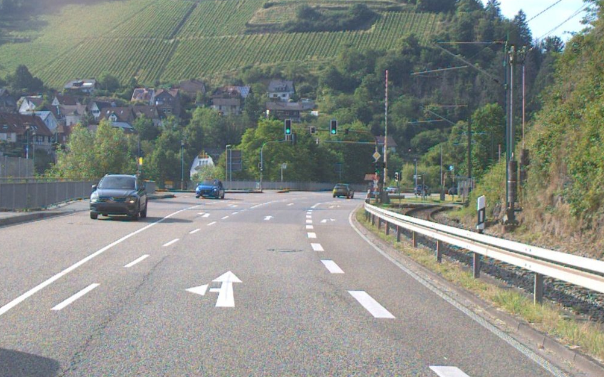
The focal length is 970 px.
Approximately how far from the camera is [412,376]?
8.13 meters

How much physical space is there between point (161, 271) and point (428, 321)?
6708mm

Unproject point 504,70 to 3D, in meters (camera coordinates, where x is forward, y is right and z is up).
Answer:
(40.30, 8.24, 4.59)

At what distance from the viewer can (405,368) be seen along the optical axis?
8331mm

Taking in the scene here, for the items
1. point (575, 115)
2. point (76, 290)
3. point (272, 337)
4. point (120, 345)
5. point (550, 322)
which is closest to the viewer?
point (120, 345)

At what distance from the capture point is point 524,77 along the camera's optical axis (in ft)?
130

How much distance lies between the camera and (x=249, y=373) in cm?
809

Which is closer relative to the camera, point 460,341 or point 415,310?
point 460,341

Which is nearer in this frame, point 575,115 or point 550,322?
point 550,322

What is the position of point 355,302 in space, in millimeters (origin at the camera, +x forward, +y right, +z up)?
(13122, 717, -1459)

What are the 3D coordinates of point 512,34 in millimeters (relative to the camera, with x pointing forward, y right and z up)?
(40173, 8516, 6004)

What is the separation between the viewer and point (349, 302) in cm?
1306

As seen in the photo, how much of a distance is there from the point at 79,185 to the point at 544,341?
147 ft

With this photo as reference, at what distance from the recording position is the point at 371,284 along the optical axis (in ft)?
50.9

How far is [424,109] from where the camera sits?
71.1 metres

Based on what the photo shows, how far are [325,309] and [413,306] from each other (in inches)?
50.1

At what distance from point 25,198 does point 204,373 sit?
33458mm

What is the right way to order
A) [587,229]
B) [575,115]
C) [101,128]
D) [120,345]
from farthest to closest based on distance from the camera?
[101,128] → [575,115] → [587,229] → [120,345]

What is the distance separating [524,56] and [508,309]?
1140 inches

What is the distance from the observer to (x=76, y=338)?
948cm

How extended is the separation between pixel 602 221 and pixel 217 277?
17414 millimetres

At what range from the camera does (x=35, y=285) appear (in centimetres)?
1390

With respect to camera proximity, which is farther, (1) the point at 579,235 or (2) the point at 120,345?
(1) the point at 579,235
